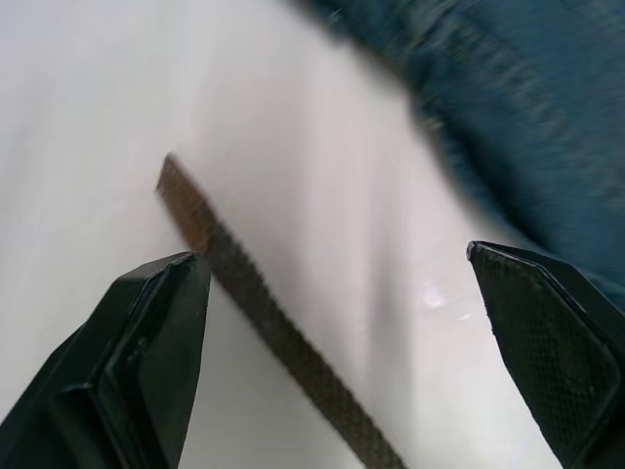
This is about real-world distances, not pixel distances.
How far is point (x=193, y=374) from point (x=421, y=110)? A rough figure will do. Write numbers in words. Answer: five inches
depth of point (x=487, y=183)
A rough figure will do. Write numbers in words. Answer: six inches
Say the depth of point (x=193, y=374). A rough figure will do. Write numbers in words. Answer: three inches
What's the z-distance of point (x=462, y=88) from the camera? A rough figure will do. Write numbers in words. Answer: six inches
